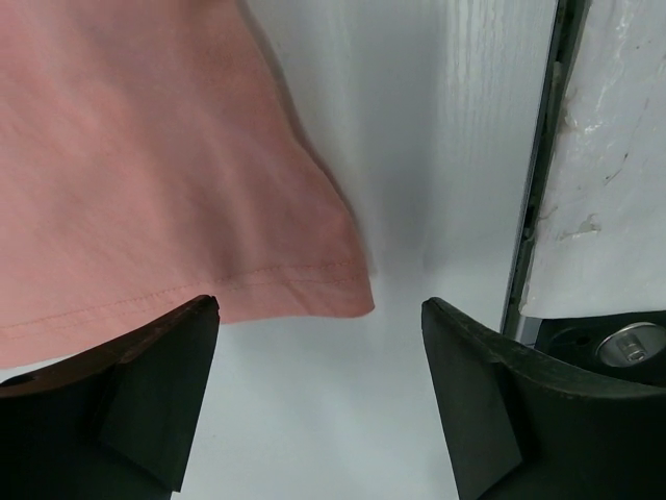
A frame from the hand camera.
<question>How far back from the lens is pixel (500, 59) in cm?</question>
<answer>~11.3 cm</answer>
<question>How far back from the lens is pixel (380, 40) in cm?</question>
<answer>~10.9 cm</answer>
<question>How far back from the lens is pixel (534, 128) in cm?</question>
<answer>~12.6 cm</answer>
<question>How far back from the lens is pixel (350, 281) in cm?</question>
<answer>~16.3 cm</answer>
